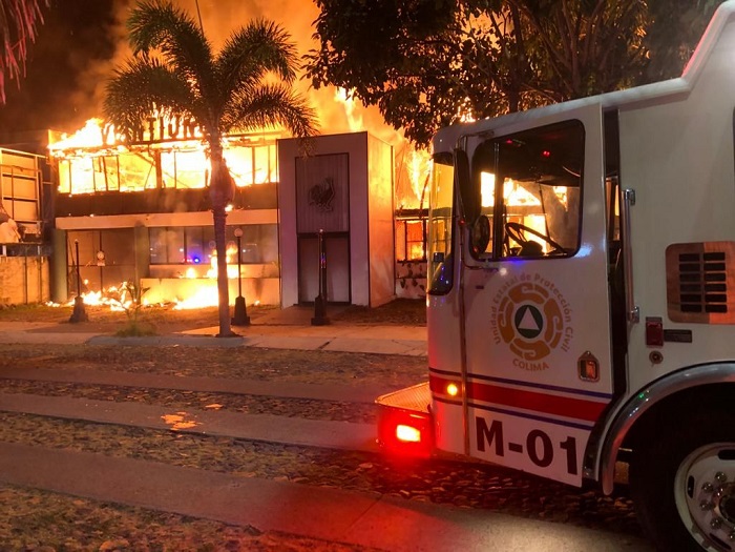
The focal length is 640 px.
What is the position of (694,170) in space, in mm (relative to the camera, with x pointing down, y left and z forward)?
(-540, -1681, 3295)

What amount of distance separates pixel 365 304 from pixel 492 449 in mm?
15786

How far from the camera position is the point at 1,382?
10016 millimetres

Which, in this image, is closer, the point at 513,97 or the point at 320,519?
the point at 320,519

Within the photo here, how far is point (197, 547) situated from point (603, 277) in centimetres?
300

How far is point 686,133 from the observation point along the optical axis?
333cm

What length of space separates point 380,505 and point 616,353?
7.02 feet

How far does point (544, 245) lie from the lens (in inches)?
153

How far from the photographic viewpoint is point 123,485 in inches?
206

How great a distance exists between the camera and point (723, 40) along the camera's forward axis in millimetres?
3207

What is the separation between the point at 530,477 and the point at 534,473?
4.77ft

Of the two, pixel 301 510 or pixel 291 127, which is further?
pixel 291 127

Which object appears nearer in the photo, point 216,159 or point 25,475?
point 25,475

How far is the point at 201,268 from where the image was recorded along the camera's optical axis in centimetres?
2455

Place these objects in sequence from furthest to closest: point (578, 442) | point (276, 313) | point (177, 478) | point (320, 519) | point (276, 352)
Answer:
point (276, 313) → point (276, 352) → point (177, 478) → point (320, 519) → point (578, 442)

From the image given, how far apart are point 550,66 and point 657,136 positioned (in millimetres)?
6938

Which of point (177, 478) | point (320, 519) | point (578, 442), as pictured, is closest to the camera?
point (578, 442)

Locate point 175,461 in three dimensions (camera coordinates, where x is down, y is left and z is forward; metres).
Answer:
(1.72, 1.79, 5.97)

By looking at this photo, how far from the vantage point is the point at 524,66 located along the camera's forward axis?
969cm

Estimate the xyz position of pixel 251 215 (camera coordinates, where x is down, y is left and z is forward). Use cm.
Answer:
(-220, 419, 2314)

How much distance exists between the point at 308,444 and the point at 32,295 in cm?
2382

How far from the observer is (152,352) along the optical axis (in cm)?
1303

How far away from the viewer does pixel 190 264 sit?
80.9ft
